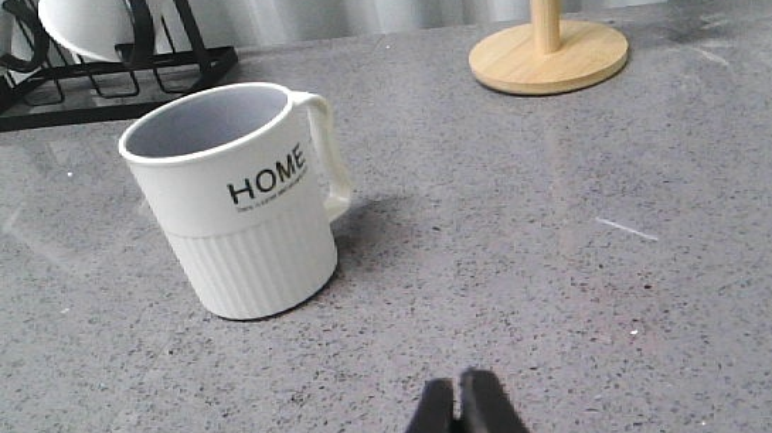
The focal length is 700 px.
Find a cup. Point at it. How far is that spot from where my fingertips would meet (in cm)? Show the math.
Where the fingertips would meet: pixel (466, 428), depth ≈ 11.7 cm
Cup: pixel (255, 203), depth ≈ 32.1 cm
Ahead = object depth - fingertip depth = 32.1 - 11.7 = 20.4 cm
Right of the fingertips ≈ -9.2 cm
Down from the fingertips ≈ -4.8 cm
Total distance = √(ahead² + right² + down²) = √(20.4² + (-9.2)² + (-4.8)²) = 22.9 cm
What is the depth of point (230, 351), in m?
0.338
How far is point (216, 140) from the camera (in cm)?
36.9
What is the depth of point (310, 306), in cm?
35.8
